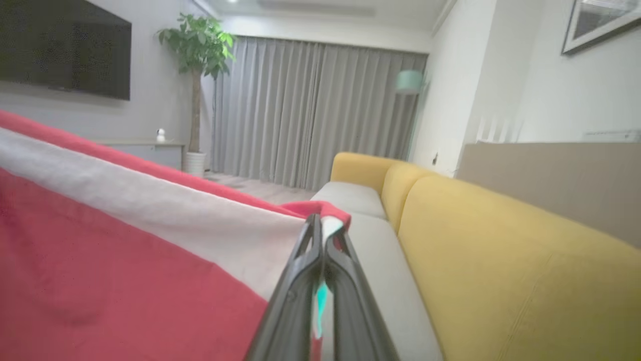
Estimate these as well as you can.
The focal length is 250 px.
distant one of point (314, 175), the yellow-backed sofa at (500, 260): Point (314, 175).
